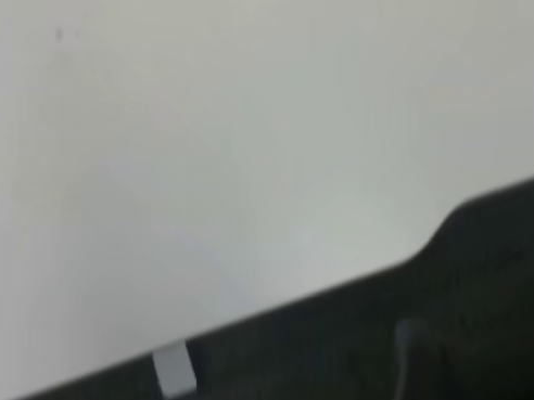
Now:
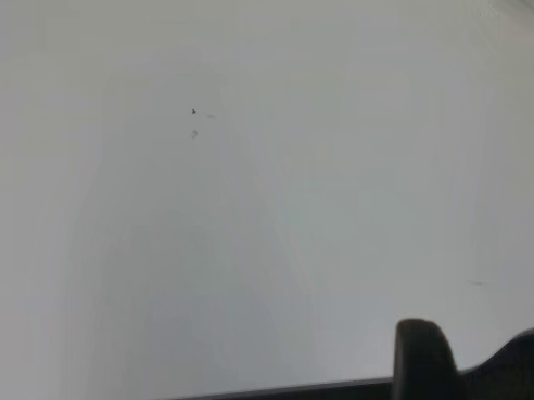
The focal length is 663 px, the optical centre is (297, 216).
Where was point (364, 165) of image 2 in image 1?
[262, 66]
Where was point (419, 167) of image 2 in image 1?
[321, 56]
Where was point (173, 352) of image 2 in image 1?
[105, 313]
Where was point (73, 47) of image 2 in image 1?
out of view
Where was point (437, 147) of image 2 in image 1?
[336, 30]
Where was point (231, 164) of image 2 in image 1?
[117, 95]
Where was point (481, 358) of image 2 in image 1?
[417, 245]
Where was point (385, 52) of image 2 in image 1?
out of view
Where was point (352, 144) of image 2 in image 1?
[244, 45]
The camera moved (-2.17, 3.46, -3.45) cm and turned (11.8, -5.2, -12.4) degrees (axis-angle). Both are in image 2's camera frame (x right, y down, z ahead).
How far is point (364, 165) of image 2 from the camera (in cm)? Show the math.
Same point in image 1: (262, 66)
Lens distortion: small
Without the rotation = (262, 66) rotated by (-11.8, 5.2, 12.4) degrees = (340, 207)
Disparity in y = 207 - 165 = 42 px
Pixels from centre = 207 - 216 = -9 px
Depth = (focal length · move down - pixels from centre · move ahead) / disparity = (663 · 3.46 - (-9) · (-3.45)) / 42 = (2293.98 - 31.05) / 42 = 2262.93 / 42 = 53.9 cm
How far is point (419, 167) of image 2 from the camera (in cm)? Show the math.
Same point in image 1: (321, 56)
Lens distortion: small
Without the rotation = (321, 56) rotated by (-11.8, 5.2, 12.4) degrees = (399, 209)
Disparity in y = 209 - 167 = 42 px
Pixels from centre = 209 - 216 = -7 px
Depth = (focal length · move down - pixels from centre · move ahead) / disparity = (663 · 3.46 - (-7) · (-3.45)) / 42 = (2293.98 - 24.15) / 42 = 2269.83 / 42 = 54.0 cm
